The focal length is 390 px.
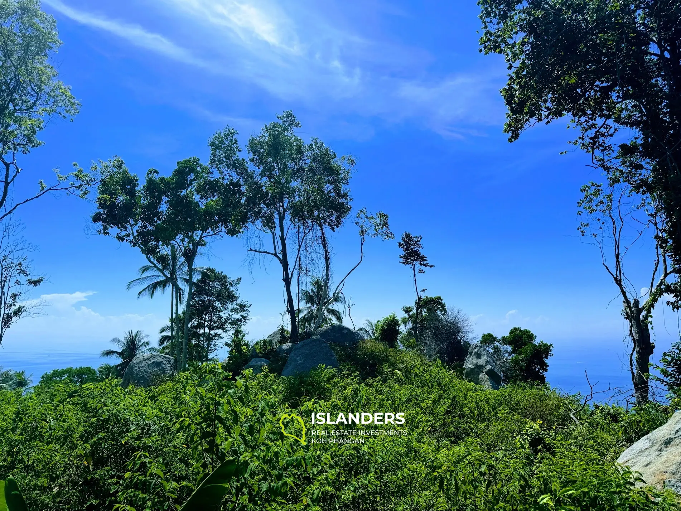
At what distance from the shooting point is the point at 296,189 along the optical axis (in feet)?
57.4

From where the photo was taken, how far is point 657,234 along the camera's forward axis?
8703 millimetres

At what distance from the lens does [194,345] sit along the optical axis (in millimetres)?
22516

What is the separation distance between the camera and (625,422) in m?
5.66

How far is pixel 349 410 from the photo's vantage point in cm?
393

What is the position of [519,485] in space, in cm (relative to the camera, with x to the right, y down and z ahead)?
(129, 165, 279)

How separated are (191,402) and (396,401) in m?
4.39

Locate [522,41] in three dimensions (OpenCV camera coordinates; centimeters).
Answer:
(397, -466, 846)

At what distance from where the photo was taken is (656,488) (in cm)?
327

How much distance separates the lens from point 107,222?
1598 cm

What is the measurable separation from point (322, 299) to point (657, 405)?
1307cm

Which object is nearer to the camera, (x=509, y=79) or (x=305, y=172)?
(x=509, y=79)

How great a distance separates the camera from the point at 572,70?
822 cm

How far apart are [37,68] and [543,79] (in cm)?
1628

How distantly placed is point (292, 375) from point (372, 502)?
29.9ft

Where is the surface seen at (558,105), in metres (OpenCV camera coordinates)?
(5.08, -3.50, 9.08)

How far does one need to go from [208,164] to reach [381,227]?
860 cm

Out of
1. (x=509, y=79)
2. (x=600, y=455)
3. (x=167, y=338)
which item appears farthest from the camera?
(x=167, y=338)

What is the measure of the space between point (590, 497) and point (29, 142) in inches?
704

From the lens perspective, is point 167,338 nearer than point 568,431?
No

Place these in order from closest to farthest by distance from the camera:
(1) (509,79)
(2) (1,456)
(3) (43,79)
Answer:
(2) (1,456)
(1) (509,79)
(3) (43,79)

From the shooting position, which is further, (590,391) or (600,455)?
(590,391)

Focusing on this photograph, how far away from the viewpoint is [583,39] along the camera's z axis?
302 inches
